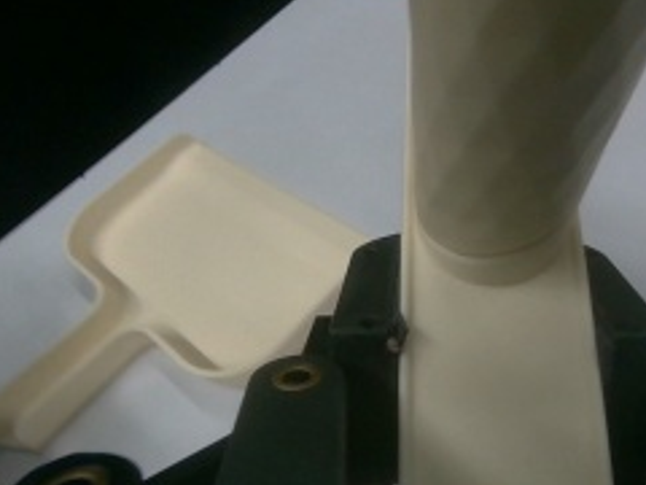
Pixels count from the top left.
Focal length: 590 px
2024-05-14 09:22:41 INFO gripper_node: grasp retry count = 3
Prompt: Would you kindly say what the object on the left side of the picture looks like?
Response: It looks like a small dustpan with a short handle.

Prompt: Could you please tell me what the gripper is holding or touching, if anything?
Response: A cream-coloured, smooth object

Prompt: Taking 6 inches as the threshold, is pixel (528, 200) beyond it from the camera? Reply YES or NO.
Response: NO

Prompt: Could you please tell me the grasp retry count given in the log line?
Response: 3

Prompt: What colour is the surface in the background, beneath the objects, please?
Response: The surface is a pale greyish white.

